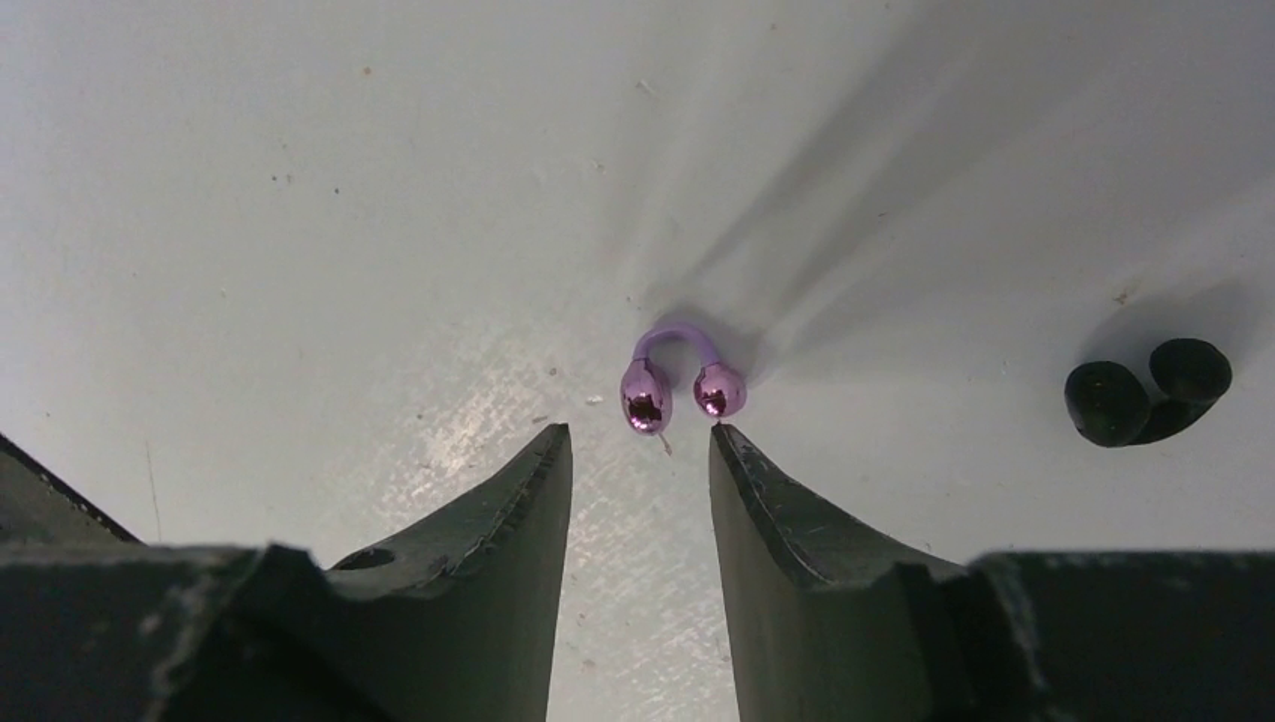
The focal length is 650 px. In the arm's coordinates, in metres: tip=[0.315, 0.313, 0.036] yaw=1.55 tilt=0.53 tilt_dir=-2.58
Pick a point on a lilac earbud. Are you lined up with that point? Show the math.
Lilac earbud: at (719, 382)
Where the gripper would land: (653, 417)
Gap right in the picture ≈ 0.016 m
Gap up in the picture ≈ 0.010 m
Picture right, in the arm's axes = (cos(yaw), sin(yaw)) = (cos(1.55), sin(1.55)) = (0.021, 1.000)
Picture up, in the arm's axes = (-sin(yaw), cos(yaw)) = (-1.000, 0.021)
Move = gap right × picture right + gap up × picture up = 0.016 × (0.021, 1.000) + 0.010 × (-1.000, 0.021) = (-0.010, 0.016) m
New position = tip + move = (0.315, 0.313) + (-0.010, 0.016) = (0.305, 0.329) m
Length of the move = √((-0.010)² + 0.016²) = 0.019 m
Lined up (within 0.02 m)? 0.019 < 0.02, so yes
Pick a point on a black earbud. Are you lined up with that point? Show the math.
Black earbud: at (1117, 417)
Where the gripper would land: (653, 417)
Gap right in the picture ≈ 0.096 m
Gap up in the picture ≈ 0.017 m
Picture right, in the arm's axes = (cos(yaw), sin(yaw)) = (cos(1.55), sin(1.55)) = (0.021, 1.000)
Picture up, in the arm's axes = (-sin(yaw), cos(yaw)) = (-1.000, 0.021)
Move = gap right × picture right + gap up × picture up = 0.096 × (0.021, 1.000) + 0.017 × (-1.000, 0.021) = (-0.015, 0.096) m
New position = tip + move = (0.315, 0.313) + (-0.015, 0.096) = (0.300, 0.409) m
Length of the move = √((-0.015)² + 0.096²) = 0.097 m
Lined up (within 0.02 m)? 0.097 ≥ 0.02, so no
